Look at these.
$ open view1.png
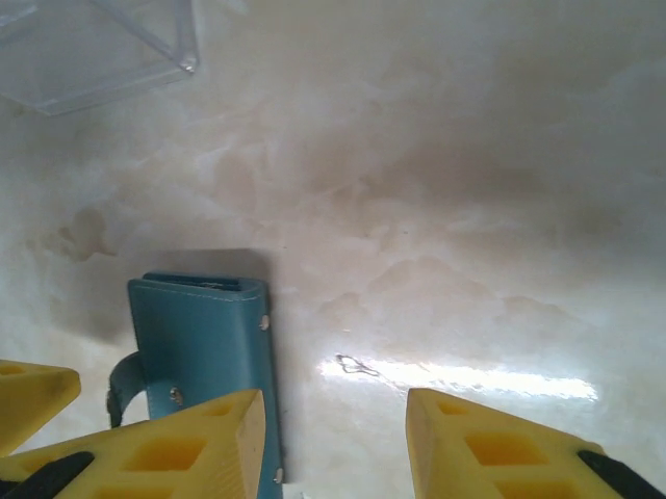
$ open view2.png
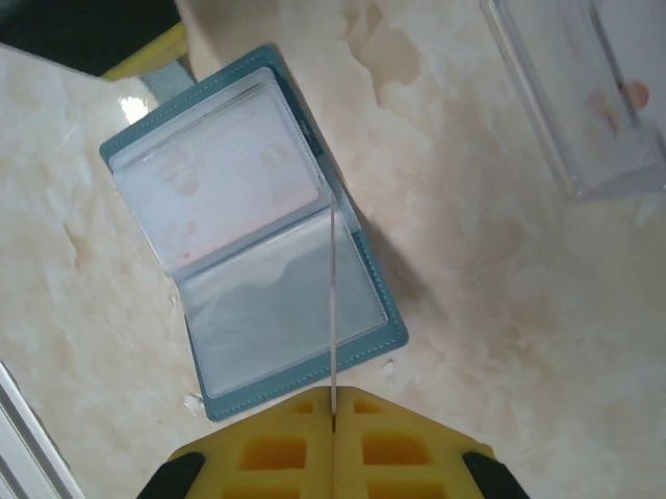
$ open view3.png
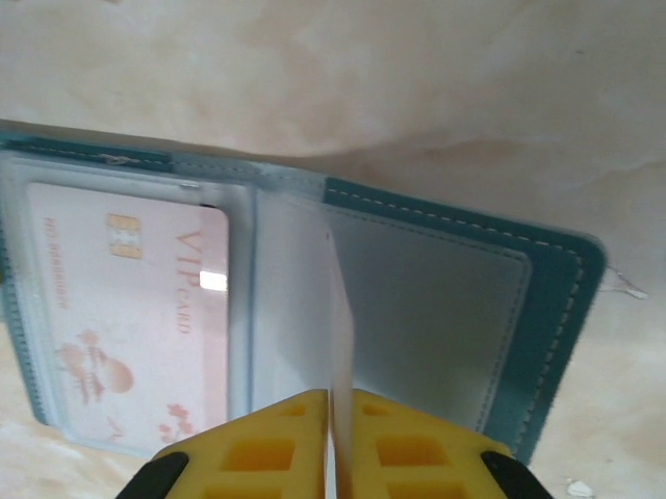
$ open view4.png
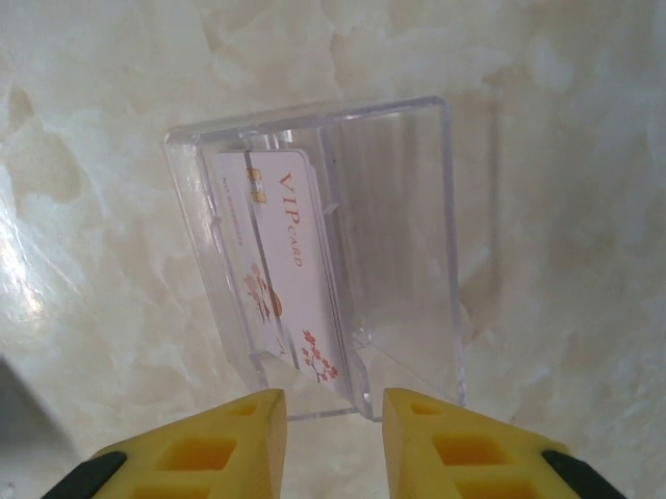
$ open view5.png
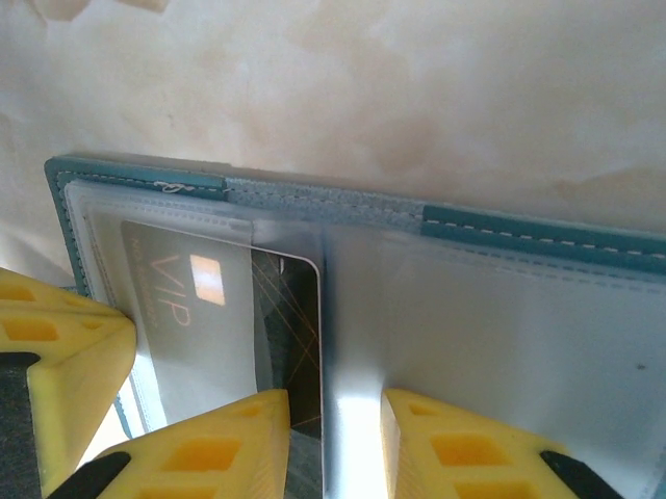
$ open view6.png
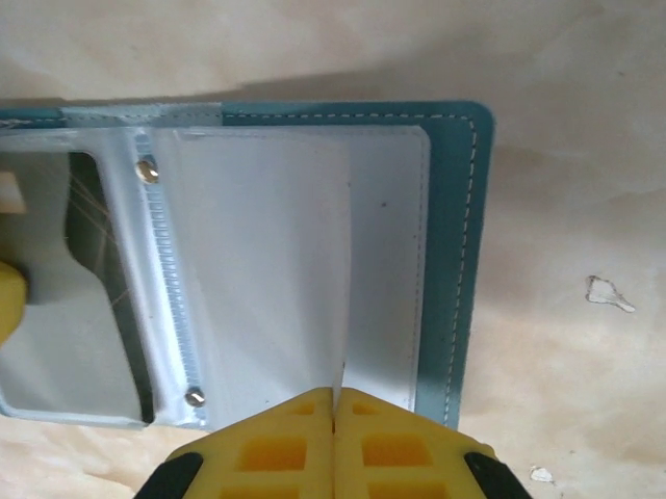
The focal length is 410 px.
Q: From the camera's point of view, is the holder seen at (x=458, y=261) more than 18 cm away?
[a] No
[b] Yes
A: a
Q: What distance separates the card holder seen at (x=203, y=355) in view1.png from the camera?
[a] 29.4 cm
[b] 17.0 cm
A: b
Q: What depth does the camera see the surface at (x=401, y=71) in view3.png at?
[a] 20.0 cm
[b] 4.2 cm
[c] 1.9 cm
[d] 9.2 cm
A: d
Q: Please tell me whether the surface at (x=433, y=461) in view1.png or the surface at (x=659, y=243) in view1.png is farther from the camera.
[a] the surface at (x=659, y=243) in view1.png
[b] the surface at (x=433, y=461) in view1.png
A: a
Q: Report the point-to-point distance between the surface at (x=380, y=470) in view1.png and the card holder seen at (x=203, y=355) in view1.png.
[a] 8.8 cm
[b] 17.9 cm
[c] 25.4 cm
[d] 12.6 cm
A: a
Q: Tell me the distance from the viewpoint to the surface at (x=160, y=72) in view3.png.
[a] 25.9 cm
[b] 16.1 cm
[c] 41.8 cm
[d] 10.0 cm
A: d
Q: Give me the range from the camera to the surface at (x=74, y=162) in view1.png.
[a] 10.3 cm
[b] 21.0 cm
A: b
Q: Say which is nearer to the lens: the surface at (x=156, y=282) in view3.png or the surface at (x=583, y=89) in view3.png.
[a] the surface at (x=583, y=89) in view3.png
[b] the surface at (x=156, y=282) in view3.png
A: a
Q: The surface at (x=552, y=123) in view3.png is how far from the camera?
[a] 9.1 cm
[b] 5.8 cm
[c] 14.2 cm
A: a
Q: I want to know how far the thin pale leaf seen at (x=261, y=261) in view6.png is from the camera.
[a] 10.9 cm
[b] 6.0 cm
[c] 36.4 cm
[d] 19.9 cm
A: a
